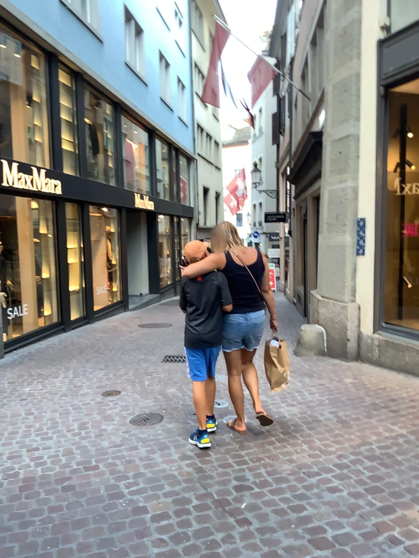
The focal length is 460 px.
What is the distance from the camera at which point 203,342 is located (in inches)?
131

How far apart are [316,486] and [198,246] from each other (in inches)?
68.5

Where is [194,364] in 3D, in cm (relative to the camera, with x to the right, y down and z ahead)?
(-10, 66, 335)

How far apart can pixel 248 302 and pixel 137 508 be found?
60.3 inches

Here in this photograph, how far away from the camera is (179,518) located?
2.40m

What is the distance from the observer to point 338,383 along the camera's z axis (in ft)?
15.5

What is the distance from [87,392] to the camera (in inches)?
183

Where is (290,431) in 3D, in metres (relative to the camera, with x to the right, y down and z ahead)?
(0.63, 1.22, 3.55)

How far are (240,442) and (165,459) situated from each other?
58 centimetres

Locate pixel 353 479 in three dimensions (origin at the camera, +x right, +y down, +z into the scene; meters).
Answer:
(0.86, 1.23, 2.75)

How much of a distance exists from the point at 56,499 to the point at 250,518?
3.63 feet

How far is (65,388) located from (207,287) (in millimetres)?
2361

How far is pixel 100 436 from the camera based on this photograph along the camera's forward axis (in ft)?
11.6

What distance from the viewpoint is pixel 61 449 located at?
3.31 m

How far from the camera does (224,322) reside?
3.40 m

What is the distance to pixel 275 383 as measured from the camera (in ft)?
12.1

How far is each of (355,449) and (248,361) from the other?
96cm

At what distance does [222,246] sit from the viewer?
133 inches
